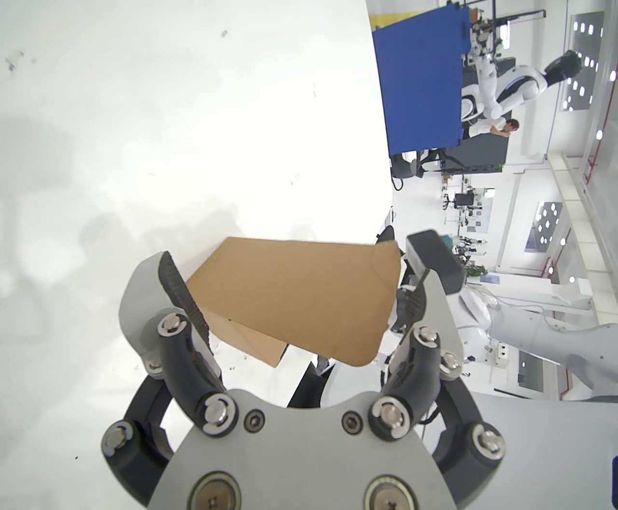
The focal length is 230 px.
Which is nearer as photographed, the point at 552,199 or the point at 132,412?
the point at 132,412

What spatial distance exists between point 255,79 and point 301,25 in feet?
0.448

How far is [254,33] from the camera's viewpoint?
9.40 inches

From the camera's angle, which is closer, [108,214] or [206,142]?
[108,214]

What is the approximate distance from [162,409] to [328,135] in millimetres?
411

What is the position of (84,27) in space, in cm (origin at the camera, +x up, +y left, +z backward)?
(15.4, 14.3, -13.0)

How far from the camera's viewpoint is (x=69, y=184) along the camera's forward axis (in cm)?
13.9

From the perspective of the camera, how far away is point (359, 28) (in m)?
0.423

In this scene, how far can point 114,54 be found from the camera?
14.7cm

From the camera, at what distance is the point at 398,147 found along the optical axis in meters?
1.325

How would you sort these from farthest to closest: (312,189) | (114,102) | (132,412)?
(312,189) > (114,102) > (132,412)

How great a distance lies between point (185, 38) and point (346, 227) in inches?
14.46

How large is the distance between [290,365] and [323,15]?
54.4 cm

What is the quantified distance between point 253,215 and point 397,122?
53.81 inches

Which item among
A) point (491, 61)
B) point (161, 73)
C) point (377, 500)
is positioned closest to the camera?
point (377, 500)

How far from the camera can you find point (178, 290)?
0.092m

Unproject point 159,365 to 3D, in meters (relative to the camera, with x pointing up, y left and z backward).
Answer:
(-0.034, 0.047, -0.075)

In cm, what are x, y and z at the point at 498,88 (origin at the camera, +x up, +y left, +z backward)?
(136.4, -155.7, -166.7)

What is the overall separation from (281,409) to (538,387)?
6590mm

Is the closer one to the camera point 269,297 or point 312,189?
point 269,297

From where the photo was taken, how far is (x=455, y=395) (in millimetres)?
73

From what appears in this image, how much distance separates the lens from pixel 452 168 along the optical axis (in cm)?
447.2

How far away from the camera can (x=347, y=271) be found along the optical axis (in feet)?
0.491
